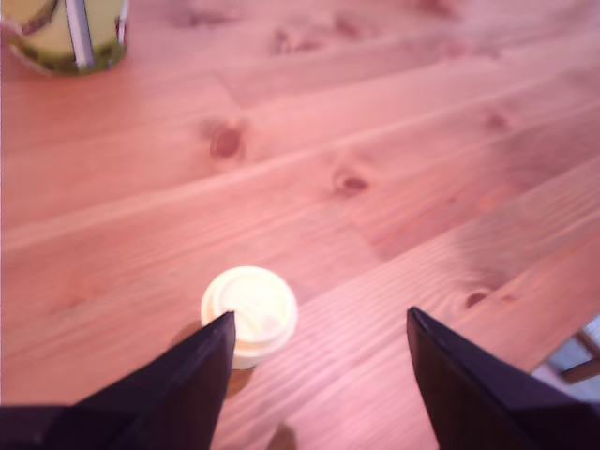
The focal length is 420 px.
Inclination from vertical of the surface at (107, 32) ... 5°
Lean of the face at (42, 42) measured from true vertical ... 6°
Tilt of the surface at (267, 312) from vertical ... 84°
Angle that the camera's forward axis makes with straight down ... 38°
